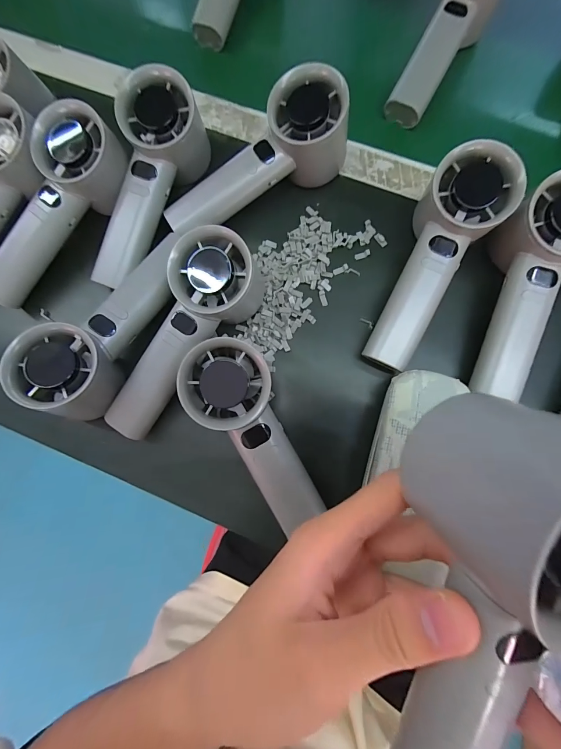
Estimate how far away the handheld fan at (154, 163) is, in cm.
26.0
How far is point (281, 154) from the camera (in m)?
0.23
